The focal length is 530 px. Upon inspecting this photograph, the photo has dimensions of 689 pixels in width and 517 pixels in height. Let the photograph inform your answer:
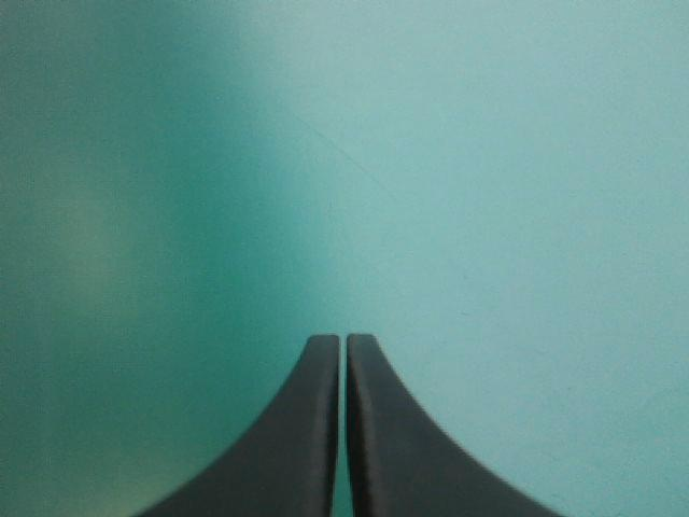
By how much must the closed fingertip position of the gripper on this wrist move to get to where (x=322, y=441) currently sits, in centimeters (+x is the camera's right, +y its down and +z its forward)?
(-0.4, -0.1, -4.3)

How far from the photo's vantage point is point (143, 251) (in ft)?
1.142

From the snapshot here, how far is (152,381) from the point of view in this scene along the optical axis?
0.316 m

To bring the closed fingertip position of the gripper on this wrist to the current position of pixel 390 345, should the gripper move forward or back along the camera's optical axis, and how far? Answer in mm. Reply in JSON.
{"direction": "forward", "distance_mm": 196}

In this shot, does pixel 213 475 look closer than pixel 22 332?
Yes

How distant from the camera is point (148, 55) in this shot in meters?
0.406

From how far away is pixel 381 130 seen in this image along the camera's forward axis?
1.217 feet

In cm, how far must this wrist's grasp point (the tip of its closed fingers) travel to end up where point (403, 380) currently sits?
20.0

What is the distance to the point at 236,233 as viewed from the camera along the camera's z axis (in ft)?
1.146

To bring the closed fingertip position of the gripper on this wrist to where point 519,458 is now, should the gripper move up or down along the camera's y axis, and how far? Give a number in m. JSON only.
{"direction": "down", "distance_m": 0.091}

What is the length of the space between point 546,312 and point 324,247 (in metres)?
0.140

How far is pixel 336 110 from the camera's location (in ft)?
1.244

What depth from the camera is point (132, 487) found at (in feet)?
0.967

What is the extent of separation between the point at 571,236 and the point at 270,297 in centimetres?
19.2

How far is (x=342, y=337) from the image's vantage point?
1.047ft

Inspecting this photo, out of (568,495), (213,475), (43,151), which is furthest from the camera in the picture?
(43,151)

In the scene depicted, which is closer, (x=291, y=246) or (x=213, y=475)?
(x=213, y=475)

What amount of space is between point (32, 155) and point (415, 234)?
0.895 feet

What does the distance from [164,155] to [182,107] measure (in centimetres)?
4.1

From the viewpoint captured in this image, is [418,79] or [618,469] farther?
[418,79]

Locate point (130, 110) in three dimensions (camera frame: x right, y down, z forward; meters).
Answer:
(-0.152, -0.088, 0.388)

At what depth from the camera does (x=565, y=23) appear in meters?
0.395

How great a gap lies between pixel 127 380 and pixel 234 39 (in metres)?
0.255

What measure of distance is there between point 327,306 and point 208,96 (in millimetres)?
181

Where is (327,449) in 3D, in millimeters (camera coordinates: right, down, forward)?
(-2, 34, 83)

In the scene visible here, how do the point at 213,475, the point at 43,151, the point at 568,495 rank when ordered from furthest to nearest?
the point at 43,151 → the point at 568,495 → the point at 213,475

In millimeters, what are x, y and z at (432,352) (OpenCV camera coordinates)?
(54, 71, 314)
